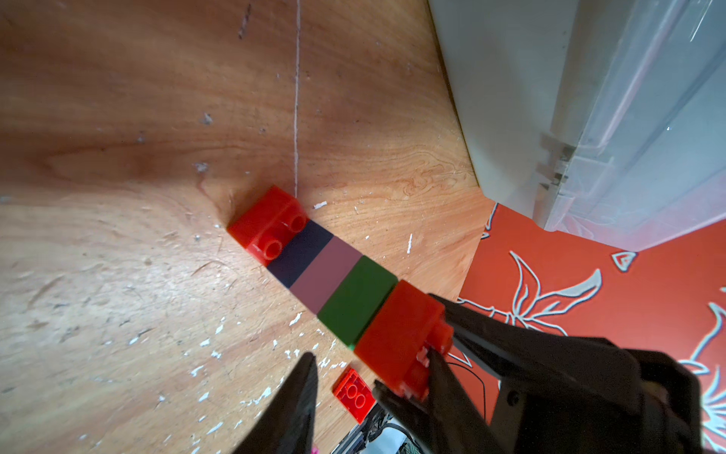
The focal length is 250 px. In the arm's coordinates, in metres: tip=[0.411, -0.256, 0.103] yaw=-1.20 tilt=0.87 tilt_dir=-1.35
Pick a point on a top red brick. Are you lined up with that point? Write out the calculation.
Top red brick: at (396, 334)
Where the gripper would land if it went straight down: (360, 357)
Error right in the picture ≈ 0.011 m
Error up in the picture ≈ 0.010 m
Picture right, in the arm's axes = (cos(yaw), sin(yaw)) = (cos(-1.20), sin(-1.20)) = (0.362, -0.932)
Picture up, in the arm's axes = (-sin(yaw), cos(yaw)) = (0.932, 0.362)
Move = error right · picture right + error up · picture up = 0.011 · (0.362, -0.932) + 0.010 · (0.932, 0.362) = (0.013, -0.007) m
Target = tip + move = (0.411, -0.256) + (0.013, -0.007) = (0.424, -0.263) m
Distance to move = √(0.013² + (-0.007)²) = 0.015 m
Lined up (within 0.02 m)? 0.015 < 0.02, so yes
